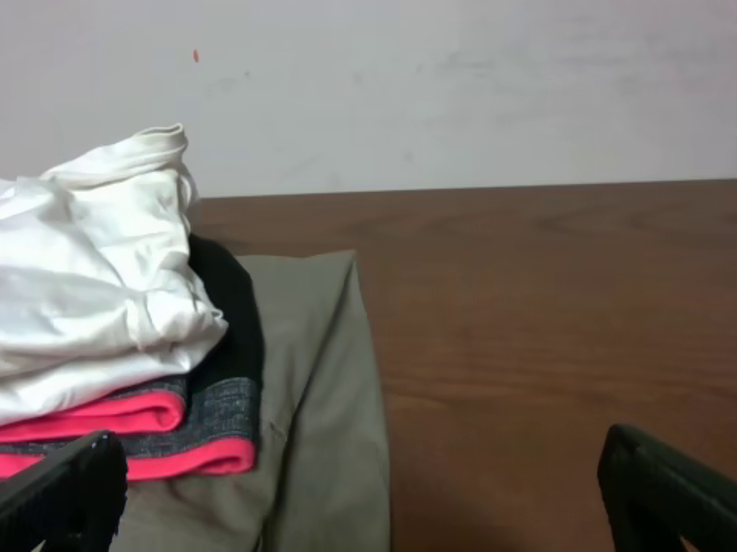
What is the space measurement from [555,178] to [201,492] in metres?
0.532

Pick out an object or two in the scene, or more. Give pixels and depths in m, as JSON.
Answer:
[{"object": "khaki garment", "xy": [326, 414], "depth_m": 0.304}, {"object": "white garment", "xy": [28, 328], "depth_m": 0.201}]

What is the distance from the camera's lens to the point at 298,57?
21.15 inches

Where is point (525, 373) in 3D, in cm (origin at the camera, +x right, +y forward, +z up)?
(10.7, 34.4, -6.7)

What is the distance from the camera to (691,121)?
0.569 m

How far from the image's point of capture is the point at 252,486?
0.233 m

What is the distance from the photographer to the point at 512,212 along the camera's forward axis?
550 millimetres

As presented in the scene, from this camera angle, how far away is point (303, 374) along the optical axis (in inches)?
11.88

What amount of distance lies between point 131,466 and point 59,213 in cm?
15.5

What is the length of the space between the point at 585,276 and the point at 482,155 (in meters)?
0.217

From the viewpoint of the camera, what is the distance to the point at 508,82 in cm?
54.8

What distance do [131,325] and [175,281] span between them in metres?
0.033

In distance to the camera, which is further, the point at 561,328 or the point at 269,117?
the point at 269,117

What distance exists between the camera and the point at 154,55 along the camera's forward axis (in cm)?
53.8

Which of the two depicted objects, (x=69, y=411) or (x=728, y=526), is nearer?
(x=728, y=526)

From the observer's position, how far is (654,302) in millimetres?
405

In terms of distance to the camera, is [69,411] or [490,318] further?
[490,318]

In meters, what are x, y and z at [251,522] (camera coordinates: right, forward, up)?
(-0.052, 0.219, -0.110)
